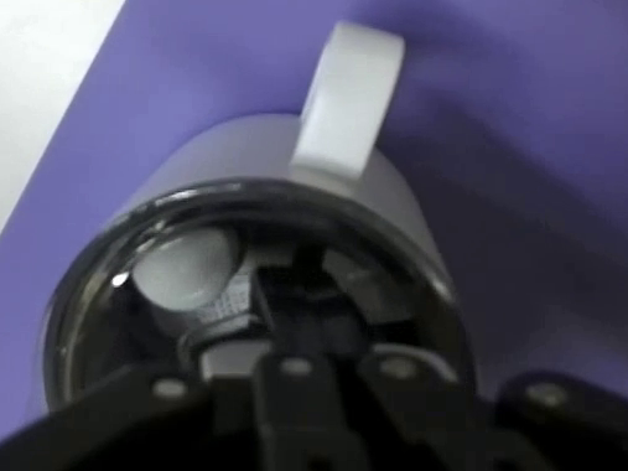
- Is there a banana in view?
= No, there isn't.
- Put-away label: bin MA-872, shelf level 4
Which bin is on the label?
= The label gives bin MA-872.
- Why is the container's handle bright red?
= The handle isn't red; it is white.
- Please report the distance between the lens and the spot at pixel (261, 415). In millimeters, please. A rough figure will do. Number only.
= 114
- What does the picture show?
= A pale mug-like container with a handle and a dark rim lies on a purple surface with several items inside it, and dark gripper parts are in the foreground.
